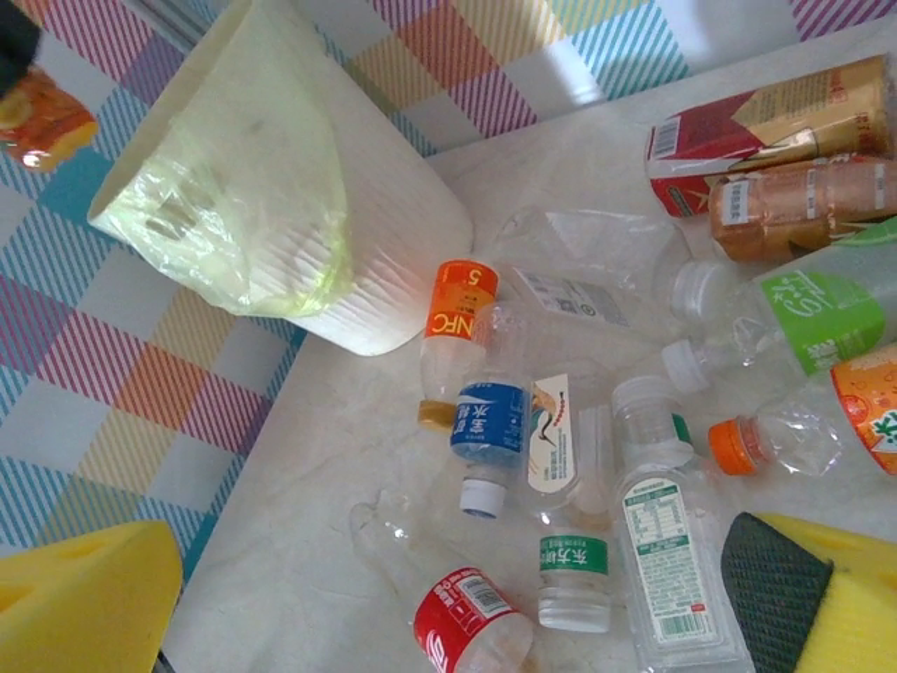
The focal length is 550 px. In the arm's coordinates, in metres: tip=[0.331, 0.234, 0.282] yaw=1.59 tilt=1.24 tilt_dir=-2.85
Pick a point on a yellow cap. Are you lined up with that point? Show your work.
Yellow cap: at (435, 414)
Where the gripper would land, going straight down: below the picture
Offset right in the picture: about -0.194 m
Offset up in the picture: about 0.209 m
Picture right, in the arm's axes = (cos(yaw), sin(yaw)) = (cos(1.59), sin(1.59)) = (-0.019, 1.000)
Picture up, in the arm's axes = (-sin(yaw), cos(yaw)) = (-1.000, -0.019)
Move = offset right * picture right + offset up * picture up = -0.194 * (-0.019, 1.000) + 0.209 * (-1.000, -0.019) = (-0.205, -0.198) m
Target = tip + move = (0.331, 0.234) + (-0.205, -0.198) = (0.126, 0.036) m
Length of the move = sqrt((-0.205)^2 + (-0.198)^2) = 0.285 m
Lined up (within 0.02 m)? 0.285 >= 0.02, so no
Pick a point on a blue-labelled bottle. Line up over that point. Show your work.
Blue-labelled bottle: at (491, 433)
Where the gripper would land, going straight down: below the picture
Offset right in the picture: about -0.129 m
Offset up in the picture: about 0.160 m
Picture right, in the arm's axes = (cos(yaw), sin(yaw)) = (cos(1.59), sin(1.59)) = (-0.019, 1.000)
Picture up, in the arm's axes = (-sin(yaw), cos(yaw)) = (-1.000, -0.019)
Move = offset right * picture right + offset up * picture up = -0.129 * (-0.019, 1.000) + 0.160 * (-1.000, -0.019) = (-0.158, -0.132) m
Target = tip + move = (0.331, 0.234) + (-0.158, -0.132) = (0.173, 0.102) m
Length of the move = sqrt((-0.158)^2 + (-0.132)^2) = 0.206 m
Lined up already (within 0.02 m)? 0.206 >= 0.02, so no
